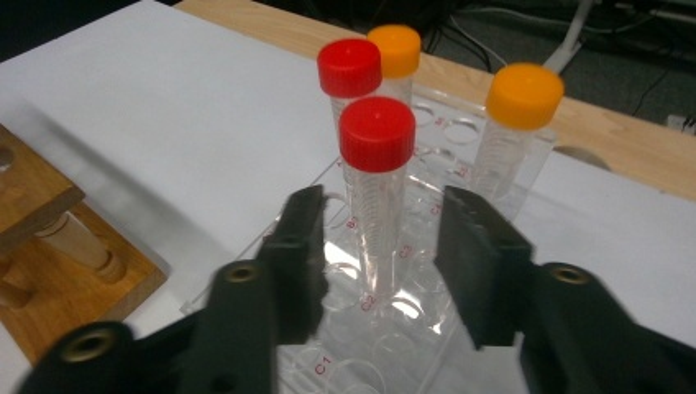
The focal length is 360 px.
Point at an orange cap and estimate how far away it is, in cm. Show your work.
Pixel: (526, 94)
Endpoints: (509, 127), (538, 65)
Size in the image = √((538 - 509)² + (127 - 65)²) = 68 px
Physical size ≈ 2.2 cm
Depth = focal length · physical size / size in the image = 360 · 2.2 / 68 = 11.6 cm
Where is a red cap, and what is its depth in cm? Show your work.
Pixel: (378, 119)
Endpoints: (340, 134), (414, 134)
Size in the image = 414 - 340 = 74 px
Physical size ≈ 1.9 cm
Depth = focal length · physical size / size in the image = 360 · 1.9 / 74 = 9.2 cm
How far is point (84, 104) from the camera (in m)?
0.334
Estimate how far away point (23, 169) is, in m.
0.154
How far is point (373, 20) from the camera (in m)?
1.431
